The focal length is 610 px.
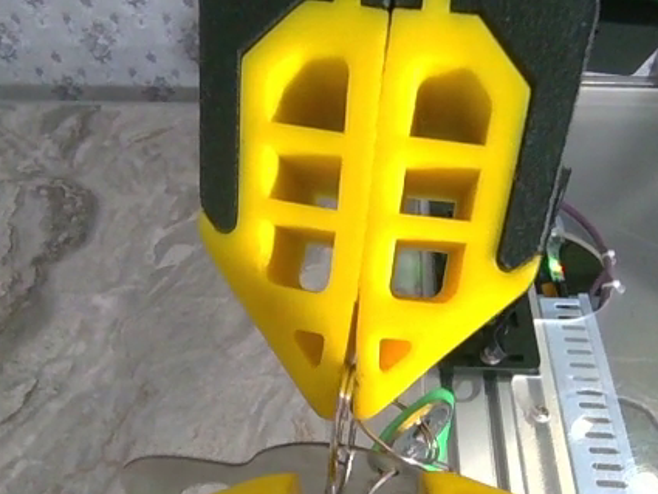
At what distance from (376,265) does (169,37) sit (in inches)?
27.56

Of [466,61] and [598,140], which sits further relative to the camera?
[598,140]

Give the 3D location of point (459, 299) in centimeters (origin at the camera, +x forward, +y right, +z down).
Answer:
(8.9, 1.9, 0.8)

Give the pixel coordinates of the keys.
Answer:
[432, 411]

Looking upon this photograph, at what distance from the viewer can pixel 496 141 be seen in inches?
3.26

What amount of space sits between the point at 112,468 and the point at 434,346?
344mm

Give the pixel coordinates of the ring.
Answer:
(342, 434)

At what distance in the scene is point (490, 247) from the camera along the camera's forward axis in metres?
0.087

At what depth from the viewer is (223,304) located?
0.469 m

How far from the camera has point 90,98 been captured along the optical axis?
2.561 ft

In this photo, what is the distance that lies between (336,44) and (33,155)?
0.615 meters

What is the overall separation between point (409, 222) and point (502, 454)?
1.079 ft

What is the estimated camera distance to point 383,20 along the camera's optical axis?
0.082 m

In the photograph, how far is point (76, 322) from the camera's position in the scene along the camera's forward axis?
1.514 feet

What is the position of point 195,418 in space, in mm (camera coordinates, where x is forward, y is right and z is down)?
(398, -88, 114)

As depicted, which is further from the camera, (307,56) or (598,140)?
(598,140)

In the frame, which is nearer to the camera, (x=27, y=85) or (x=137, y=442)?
(x=137, y=442)

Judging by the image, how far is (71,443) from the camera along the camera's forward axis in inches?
15.30

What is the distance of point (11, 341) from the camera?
0.450 meters
